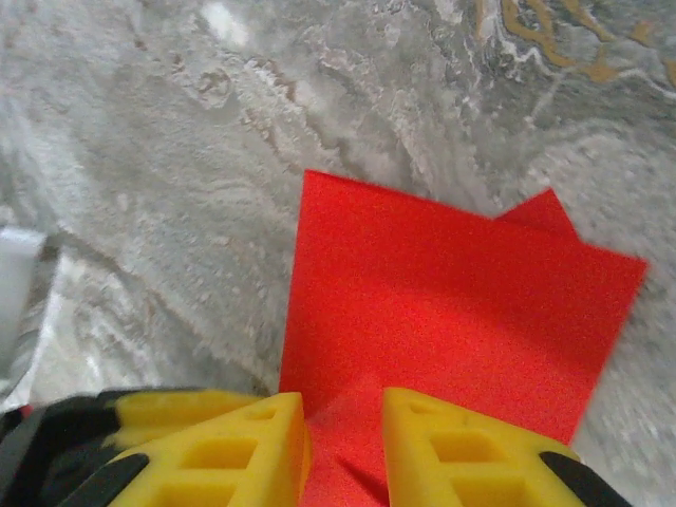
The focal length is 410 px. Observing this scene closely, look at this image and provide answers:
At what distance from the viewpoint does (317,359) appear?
155 millimetres

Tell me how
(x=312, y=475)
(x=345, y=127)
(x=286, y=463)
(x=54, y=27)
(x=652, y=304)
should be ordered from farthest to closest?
1. (x=54, y=27)
2. (x=312, y=475)
3. (x=345, y=127)
4. (x=652, y=304)
5. (x=286, y=463)

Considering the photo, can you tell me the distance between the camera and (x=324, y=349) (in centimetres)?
15.2

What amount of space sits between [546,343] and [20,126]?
0.368 meters

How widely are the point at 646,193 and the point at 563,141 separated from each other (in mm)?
23

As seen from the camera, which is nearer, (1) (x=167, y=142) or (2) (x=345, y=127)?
(2) (x=345, y=127)

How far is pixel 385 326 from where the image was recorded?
136mm

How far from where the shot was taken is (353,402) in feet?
0.483

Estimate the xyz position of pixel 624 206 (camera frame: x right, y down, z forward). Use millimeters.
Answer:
(68, -11, 98)

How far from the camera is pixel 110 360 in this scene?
9.94 inches

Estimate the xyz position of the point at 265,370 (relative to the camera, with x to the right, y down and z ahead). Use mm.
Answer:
(-31, 49, 174)

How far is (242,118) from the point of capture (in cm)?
16.9

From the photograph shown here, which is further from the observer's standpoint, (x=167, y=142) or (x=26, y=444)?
(x=167, y=142)

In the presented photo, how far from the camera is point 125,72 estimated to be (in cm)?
21.5

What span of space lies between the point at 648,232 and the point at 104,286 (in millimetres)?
265

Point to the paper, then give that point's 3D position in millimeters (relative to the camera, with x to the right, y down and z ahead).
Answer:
[444,306], at (31, 16, 123)

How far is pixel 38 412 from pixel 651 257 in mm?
187

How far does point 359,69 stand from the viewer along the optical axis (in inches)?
5.33
